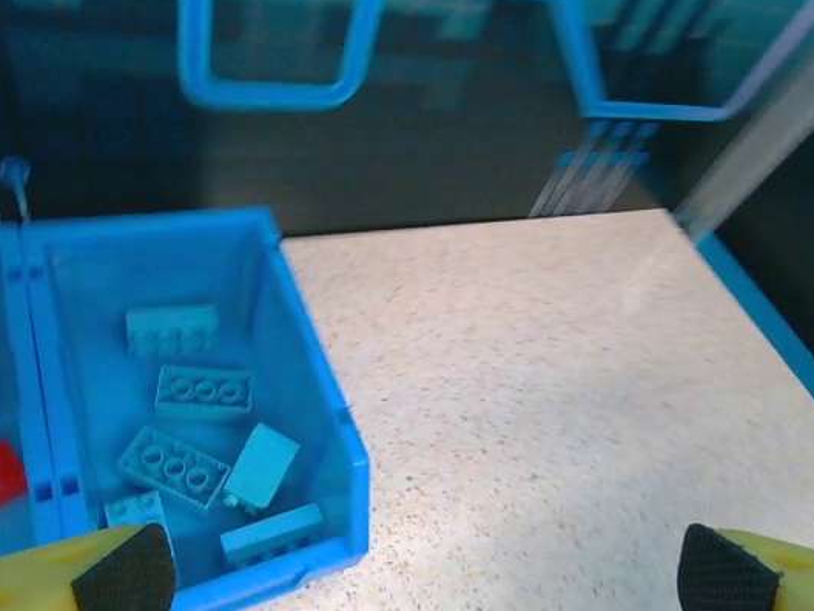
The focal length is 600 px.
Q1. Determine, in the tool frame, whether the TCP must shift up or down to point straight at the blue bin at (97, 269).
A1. down

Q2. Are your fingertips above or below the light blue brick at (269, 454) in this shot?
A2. below

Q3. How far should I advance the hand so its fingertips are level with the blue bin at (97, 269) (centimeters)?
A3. around 29.9 cm

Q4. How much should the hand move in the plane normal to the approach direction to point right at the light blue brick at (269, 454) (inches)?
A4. 4.1 in left; 6.8 in down

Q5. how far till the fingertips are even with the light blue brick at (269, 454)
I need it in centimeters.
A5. around 24.7 cm

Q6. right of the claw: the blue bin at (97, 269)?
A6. no

